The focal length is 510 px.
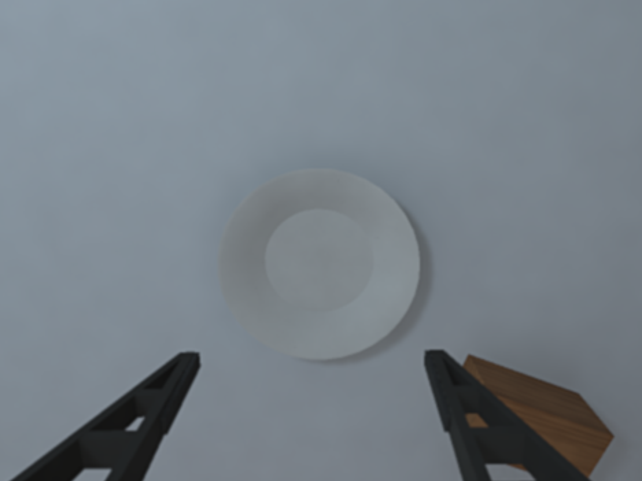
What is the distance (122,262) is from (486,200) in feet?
0.91

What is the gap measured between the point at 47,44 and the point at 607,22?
0.38m

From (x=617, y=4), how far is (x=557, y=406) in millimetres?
288

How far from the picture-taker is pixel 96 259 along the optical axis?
392 mm

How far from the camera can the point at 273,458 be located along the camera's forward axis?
1.441ft

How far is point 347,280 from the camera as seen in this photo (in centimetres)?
38.9

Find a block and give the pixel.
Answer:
[546,413]

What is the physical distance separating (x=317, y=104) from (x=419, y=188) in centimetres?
9.5

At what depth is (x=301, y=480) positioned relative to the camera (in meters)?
0.45

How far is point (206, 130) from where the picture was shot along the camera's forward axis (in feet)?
1.19

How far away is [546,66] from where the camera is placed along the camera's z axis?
0.35 metres

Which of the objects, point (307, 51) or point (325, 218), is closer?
point (307, 51)

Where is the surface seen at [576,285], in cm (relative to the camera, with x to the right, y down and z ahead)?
(20.1, 3.6, 39.1)

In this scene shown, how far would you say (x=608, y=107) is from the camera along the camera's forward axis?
0.35 m

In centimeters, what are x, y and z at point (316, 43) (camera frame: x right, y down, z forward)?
(-0.3, -13.3, 34.6)

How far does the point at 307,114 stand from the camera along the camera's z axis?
359 millimetres
